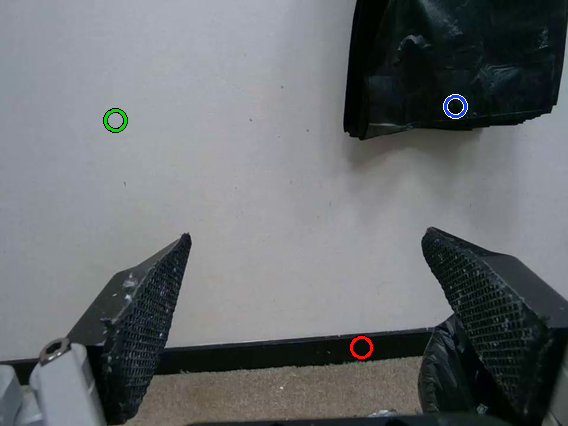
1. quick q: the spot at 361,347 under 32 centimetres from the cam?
No.
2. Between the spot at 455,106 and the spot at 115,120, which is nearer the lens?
spot at 455,106
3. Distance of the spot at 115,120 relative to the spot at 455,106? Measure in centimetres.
51.1
